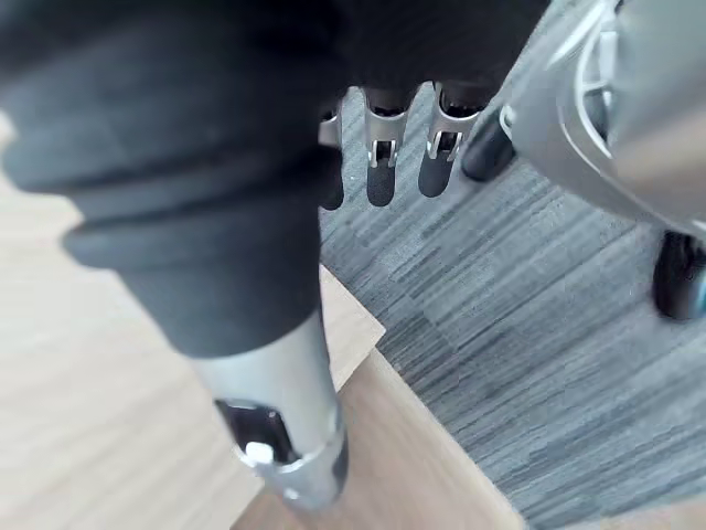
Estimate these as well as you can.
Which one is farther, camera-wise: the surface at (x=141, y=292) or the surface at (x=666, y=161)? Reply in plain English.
Probably the surface at (x=666, y=161).

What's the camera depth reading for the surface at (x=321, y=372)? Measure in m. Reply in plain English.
The surface at (x=321, y=372) sits about 0.078 m away.

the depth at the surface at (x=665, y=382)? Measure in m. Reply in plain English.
The camera is 0.497 m from the surface at (x=665, y=382).

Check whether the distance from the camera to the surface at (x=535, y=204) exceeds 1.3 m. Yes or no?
No.

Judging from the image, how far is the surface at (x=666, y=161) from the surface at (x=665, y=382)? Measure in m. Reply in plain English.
approx 0.505 m

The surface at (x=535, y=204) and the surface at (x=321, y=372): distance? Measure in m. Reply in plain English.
About 0.558 m apart.

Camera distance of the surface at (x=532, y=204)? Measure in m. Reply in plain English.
I'd estimate 0.525 m.

